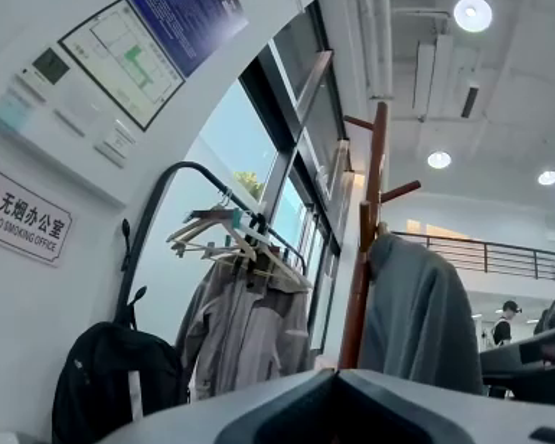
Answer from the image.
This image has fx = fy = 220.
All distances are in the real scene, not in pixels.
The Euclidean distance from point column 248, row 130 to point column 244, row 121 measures 0.07m.
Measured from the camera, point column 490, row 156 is 3.53m away.
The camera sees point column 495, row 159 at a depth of 3.52m.
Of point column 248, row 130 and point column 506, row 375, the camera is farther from point column 248, row 130.
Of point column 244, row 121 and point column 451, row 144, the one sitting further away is point column 451, row 144.
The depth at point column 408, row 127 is 3.93m.
